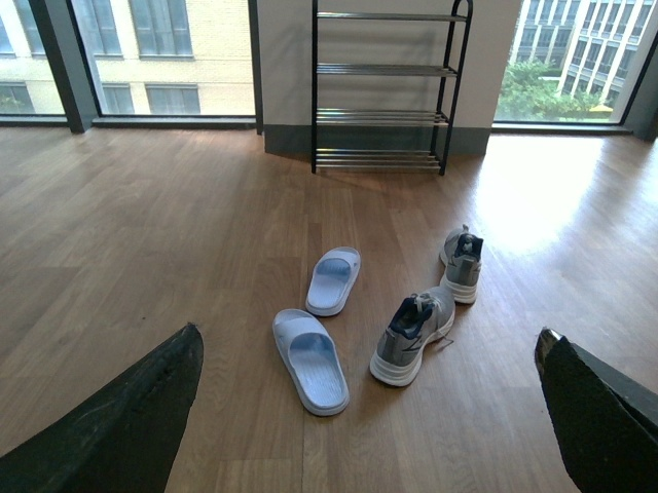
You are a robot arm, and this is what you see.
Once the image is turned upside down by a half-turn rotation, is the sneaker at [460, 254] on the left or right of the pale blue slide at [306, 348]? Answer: Left.
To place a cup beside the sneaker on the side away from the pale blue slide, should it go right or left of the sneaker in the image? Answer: Right.
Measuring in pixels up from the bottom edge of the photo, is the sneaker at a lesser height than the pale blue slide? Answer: No.
